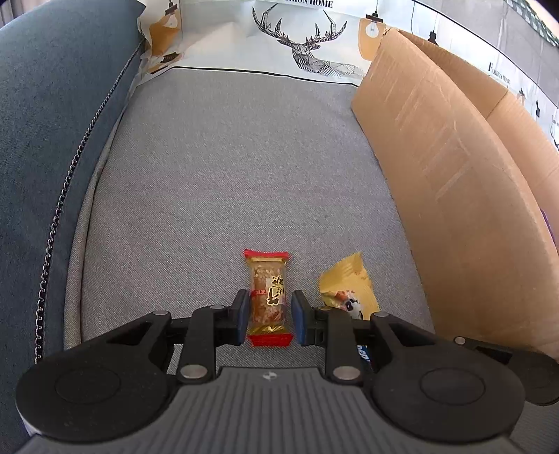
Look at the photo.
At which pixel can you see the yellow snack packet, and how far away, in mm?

(x=349, y=285), 127 millimeters

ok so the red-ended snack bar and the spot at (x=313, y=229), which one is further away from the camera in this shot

spot at (x=313, y=229)

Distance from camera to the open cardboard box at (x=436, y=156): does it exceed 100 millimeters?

Yes.

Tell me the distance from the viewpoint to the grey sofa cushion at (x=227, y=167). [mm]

227

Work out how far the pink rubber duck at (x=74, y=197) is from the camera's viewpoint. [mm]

Not in view.

